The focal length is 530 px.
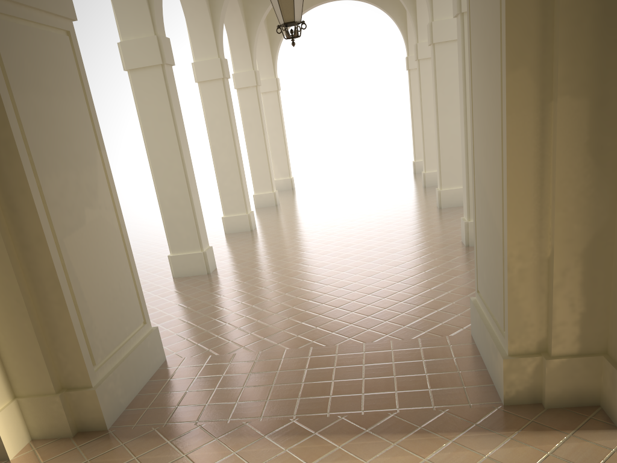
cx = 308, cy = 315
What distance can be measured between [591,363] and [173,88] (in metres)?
7.83

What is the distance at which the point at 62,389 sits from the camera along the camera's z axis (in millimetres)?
4786

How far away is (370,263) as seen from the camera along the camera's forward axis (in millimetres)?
8950

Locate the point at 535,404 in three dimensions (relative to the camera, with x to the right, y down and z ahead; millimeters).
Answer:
(1846, 718, 4283)

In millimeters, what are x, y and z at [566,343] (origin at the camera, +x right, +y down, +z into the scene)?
(1967, 215, 4028)

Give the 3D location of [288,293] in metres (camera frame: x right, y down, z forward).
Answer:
(-0.30, -0.33, 7.97)

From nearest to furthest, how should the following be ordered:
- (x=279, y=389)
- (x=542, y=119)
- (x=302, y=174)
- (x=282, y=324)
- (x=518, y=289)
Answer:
(x=542, y=119) → (x=518, y=289) → (x=279, y=389) → (x=282, y=324) → (x=302, y=174)

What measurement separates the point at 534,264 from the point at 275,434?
8.01 feet

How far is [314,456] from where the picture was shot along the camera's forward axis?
404 cm

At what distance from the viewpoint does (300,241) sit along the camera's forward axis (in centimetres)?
1135

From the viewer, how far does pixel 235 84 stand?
15.7 meters

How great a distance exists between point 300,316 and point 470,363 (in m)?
2.56

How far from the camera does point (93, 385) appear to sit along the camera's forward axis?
188 inches

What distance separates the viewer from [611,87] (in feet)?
11.1

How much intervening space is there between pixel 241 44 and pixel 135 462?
46.6ft

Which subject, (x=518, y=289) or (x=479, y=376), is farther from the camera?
(x=479, y=376)

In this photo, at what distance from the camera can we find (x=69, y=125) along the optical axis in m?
4.78

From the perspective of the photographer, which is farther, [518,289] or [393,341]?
[393,341]

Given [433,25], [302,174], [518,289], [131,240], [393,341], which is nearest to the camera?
[518,289]

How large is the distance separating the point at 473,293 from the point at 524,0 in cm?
401

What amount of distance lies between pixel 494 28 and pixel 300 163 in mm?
29541

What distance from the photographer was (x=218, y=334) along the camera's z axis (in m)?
6.78
